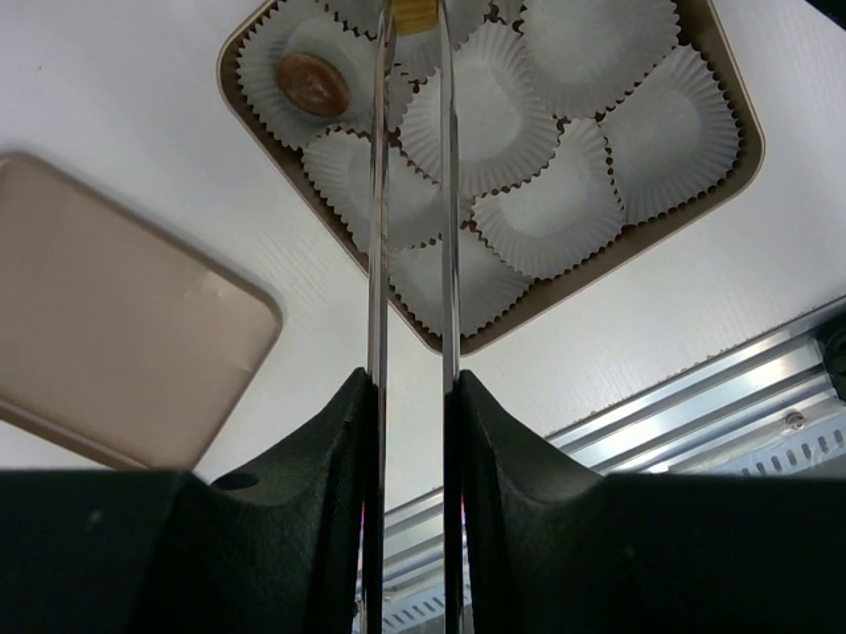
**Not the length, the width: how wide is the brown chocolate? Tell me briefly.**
Somewhere near 2.5cm.

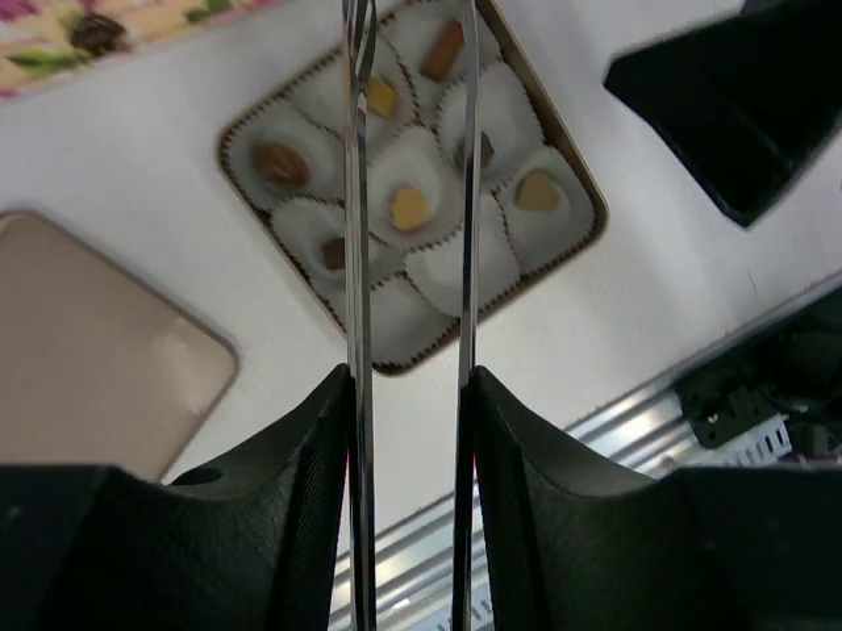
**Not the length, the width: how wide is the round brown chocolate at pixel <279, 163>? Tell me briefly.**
Somewhere near 2.3cm.

